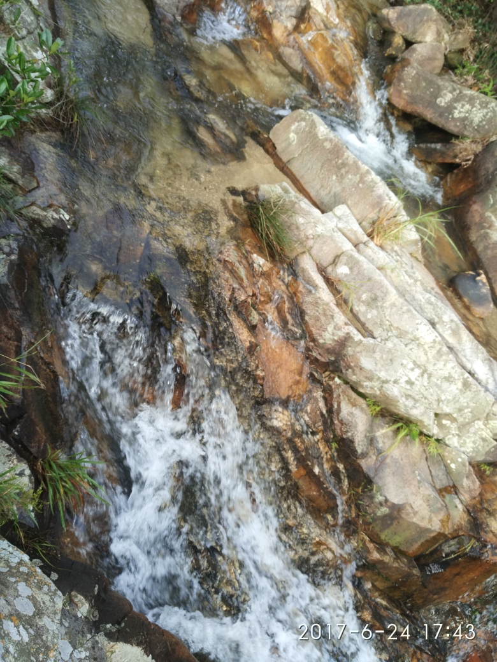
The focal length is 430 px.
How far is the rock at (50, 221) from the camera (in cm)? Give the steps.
Endpoints: (31, 203), (69, 232)
Physical span ≈ 34.1 cm
Span in the image = sqrt((69 - 31)^2 + (232 - 203)^2) = 48 px
Distance = focal length * physical span / span in the image = 430 * 34.1 / 48 = 305.5 cm
